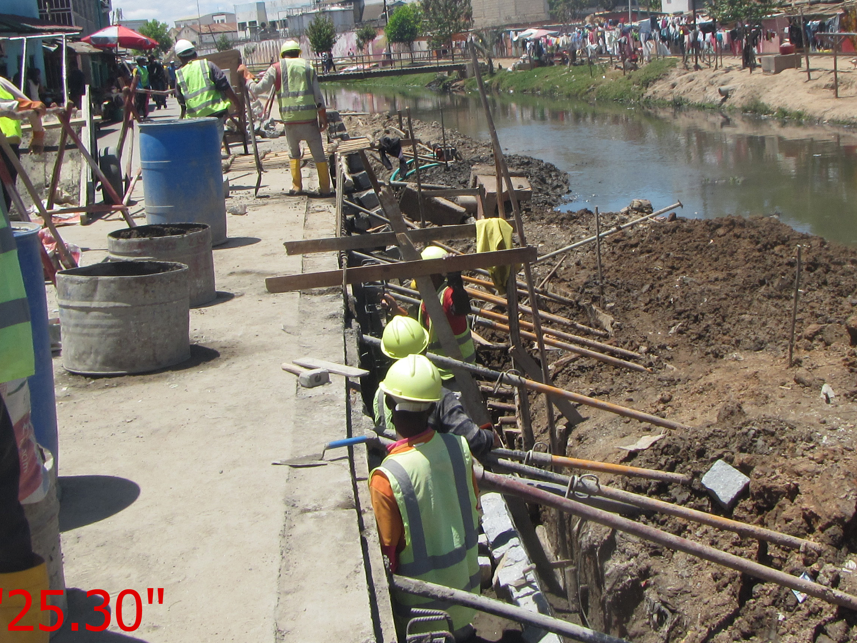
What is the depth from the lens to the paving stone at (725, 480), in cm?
553.5
